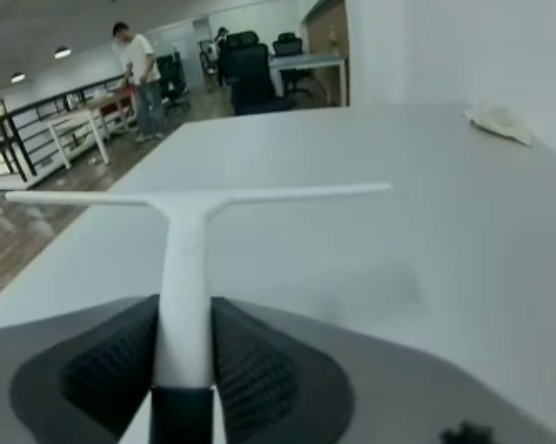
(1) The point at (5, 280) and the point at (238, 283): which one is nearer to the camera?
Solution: The point at (238, 283).
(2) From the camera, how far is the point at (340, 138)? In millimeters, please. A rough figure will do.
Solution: 580 millimetres.
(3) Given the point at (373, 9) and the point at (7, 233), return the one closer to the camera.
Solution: The point at (373, 9).
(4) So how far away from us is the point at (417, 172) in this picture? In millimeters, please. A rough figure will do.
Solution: 434 millimetres.
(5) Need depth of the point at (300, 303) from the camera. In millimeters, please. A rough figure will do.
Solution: 253 millimetres.
